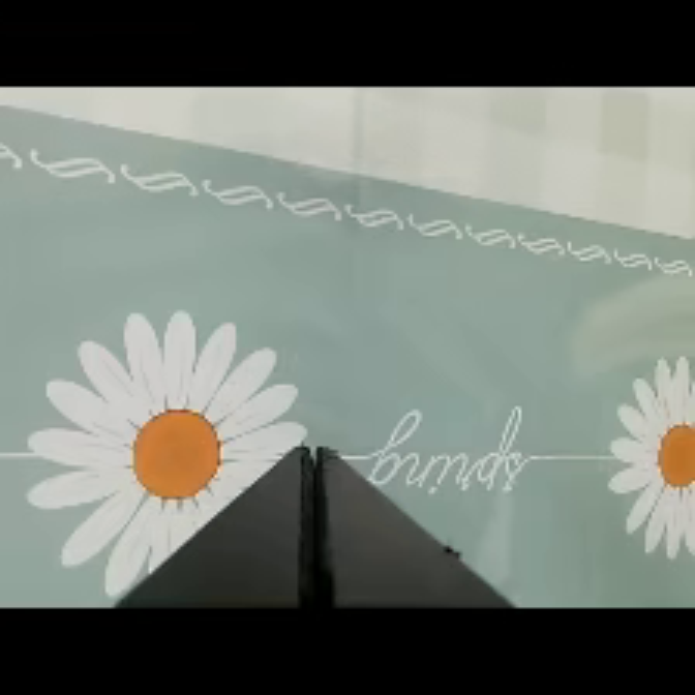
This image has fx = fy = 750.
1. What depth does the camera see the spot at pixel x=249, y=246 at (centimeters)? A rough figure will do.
The camera is separated from the spot at pixel x=249, y=246 by 33 centimeters.
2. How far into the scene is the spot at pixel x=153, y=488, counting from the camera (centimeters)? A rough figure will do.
The spot at pixel x=153, y=488 lies at roughly 31 centimeters from the camera.
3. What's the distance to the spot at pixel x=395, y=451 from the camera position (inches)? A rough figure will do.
From where the picture was taken, the spot at pixel x=395, y=451 is about 14 inches away.
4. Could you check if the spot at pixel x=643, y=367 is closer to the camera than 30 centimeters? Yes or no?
No
